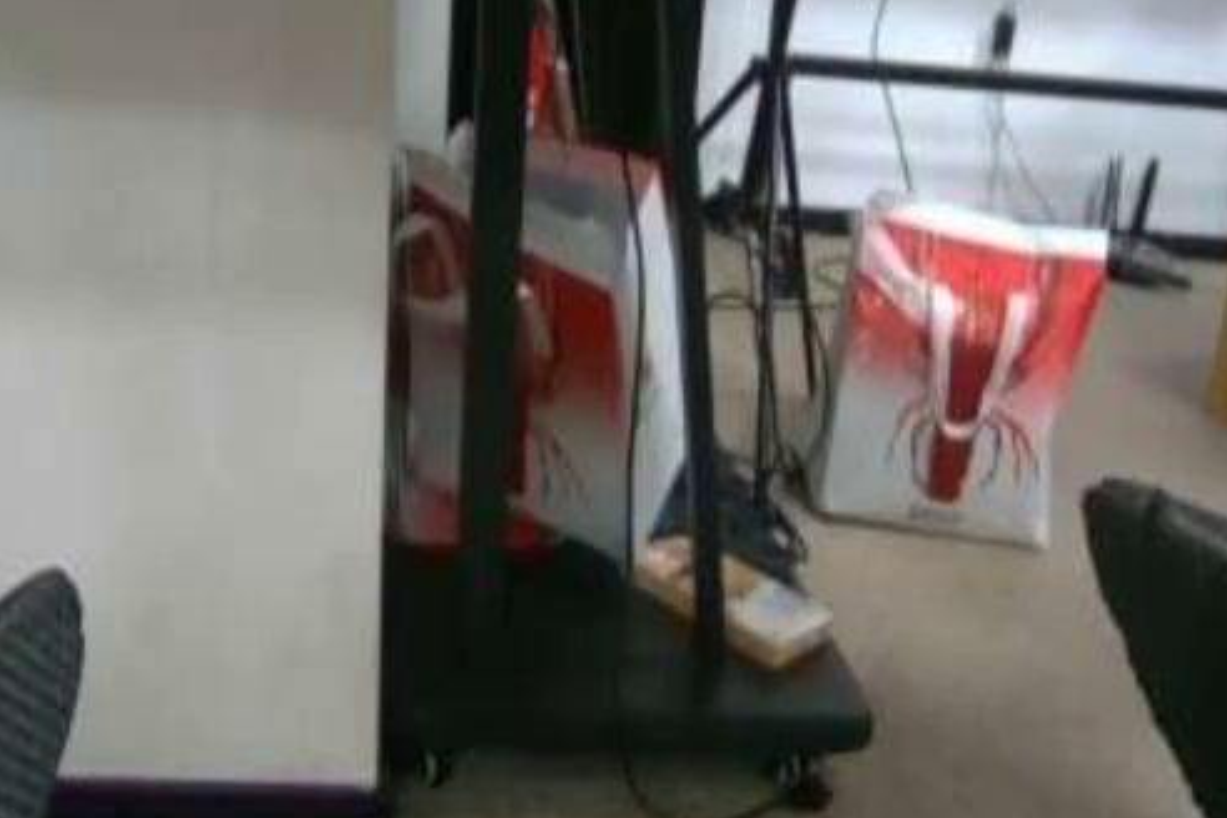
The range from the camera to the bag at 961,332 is 143 centimetres.
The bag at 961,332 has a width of 27 centimetres.
